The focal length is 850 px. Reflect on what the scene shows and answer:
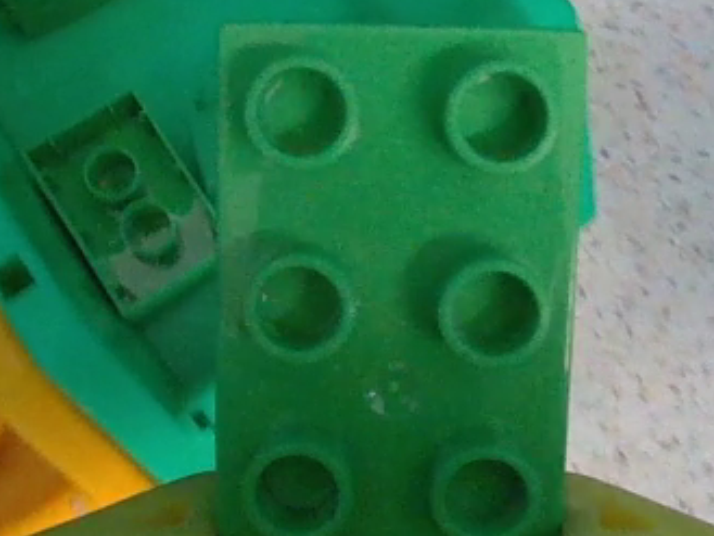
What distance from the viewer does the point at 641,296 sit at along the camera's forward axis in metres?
0.242

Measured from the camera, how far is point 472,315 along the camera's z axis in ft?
0.243

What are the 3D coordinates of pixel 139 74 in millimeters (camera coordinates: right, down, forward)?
(-59, -53, 229)

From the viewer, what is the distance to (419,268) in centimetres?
7.3

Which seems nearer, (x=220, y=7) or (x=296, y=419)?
(x=296, y=419)

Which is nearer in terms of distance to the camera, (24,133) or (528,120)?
(528,120)

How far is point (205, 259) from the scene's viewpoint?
0.203 metres

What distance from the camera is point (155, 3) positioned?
0.759 feet

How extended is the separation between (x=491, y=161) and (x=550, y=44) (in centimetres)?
1.2

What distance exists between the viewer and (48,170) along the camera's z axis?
0.204 meters

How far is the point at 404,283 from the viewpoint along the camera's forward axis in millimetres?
73

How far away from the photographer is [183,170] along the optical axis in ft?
0.668

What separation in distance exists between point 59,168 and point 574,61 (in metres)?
0.161

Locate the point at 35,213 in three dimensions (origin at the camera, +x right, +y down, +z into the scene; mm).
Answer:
(-68, -12, 180)

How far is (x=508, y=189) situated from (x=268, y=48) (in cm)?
2.4

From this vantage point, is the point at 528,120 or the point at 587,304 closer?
the point at 528,120

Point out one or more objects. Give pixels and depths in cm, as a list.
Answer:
- green two-by-four lego (400,346): 7.4 cm

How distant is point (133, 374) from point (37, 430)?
19 millimetres
